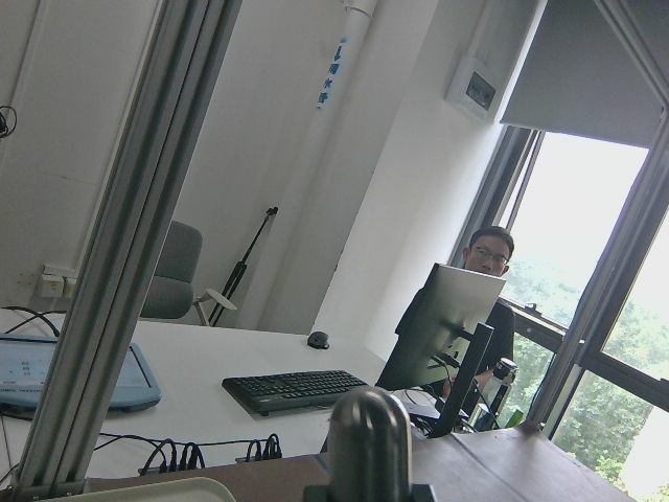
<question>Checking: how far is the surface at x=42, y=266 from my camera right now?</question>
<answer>About 2.30 m</answer>
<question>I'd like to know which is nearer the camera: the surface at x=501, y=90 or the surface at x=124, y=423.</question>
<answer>The surface at x=124, y=423</answer>
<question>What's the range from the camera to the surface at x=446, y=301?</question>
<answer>About 1.16 m</answer>
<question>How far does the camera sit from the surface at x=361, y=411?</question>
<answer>About 0.14 m</answer>
